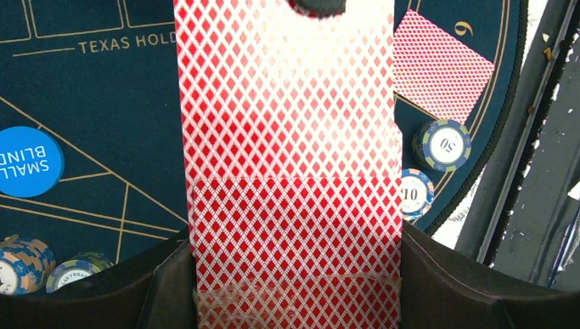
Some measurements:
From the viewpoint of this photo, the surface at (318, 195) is 0.108 metres away.
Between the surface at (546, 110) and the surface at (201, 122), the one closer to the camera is the surface at (201, 122).
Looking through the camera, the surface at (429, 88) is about 0.290 metres away.
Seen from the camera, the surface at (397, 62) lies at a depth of 0.287 metres.
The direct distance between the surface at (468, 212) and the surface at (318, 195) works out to 0.248 metres.
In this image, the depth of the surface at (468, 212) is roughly 0.306 metres.
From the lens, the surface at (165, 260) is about 0.092 metres away.
